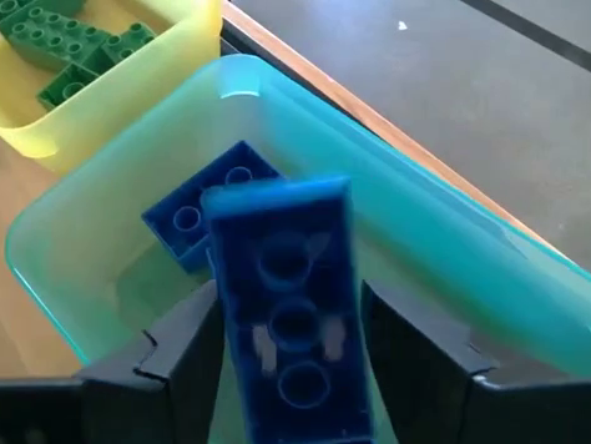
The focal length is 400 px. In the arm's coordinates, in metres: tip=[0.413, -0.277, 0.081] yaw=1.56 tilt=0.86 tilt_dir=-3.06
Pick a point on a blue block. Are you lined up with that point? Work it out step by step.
Blue block: at (288, 312)
Spot straight below the gripper: (297, 294)
Gap right in the image ≈ -0.002 m
Gap up in the image ≈ -0.010 m
Image right, in the arm's axes = (cos(yaw), sin(yaw)) = (cos(1.56), sin(1.56)) = (0.011, 1.000)
Image up, in the arm's axes = (-sin(yaw), cos(yaw)) = (-1.000, 0.011)
Move = gap right * image right + gap up * image up = -0.002 * (0.011, 1.000) + (-0.010) * (-1.000, 0.011) = (0.010, -0.002) m
Goal = tip + move = (0.413, -0.277) + (0.010, -0.002) = (0.423, -0.279) m
Distance to move = sqrt(0.010^2 + (-0.002)^2) = 0.010 m
Lined up (within 0.02 m)? 0.010 < 0.02, so yes
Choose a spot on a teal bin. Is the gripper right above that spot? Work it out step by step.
Teal bin: at (450, 268)
Spot straight below the gripper: (297, 294)
Gap right in the image ≈ 0.067 m
Gap up in the image ≈ 0.031 m
Image right, in the arm's axes = (cos(yaw), sin(yaw)) = (cos(1.56), sin(1.56)) = (0.011, 1.000)
Image up, in the arm's axes = (-sin(yaw), cos(yaw)) = (-1.000, 0.011)
Move = gap right * image right + gap up * image up = 0.067 * (0.011, 1.000) + 0.031 * (-1.000, 0.011) = (-0.030, 0.067) m
Goal = tip + move = (0.413, -0.277) + (-0.030, 0.067) = (0.383, -0.210) m
Distance to move = sqrt((-0.030)^2 + 0.067^2) = 0.073 m
Lined up (within 0.02 m)? 0.073 >= 0.02, so no
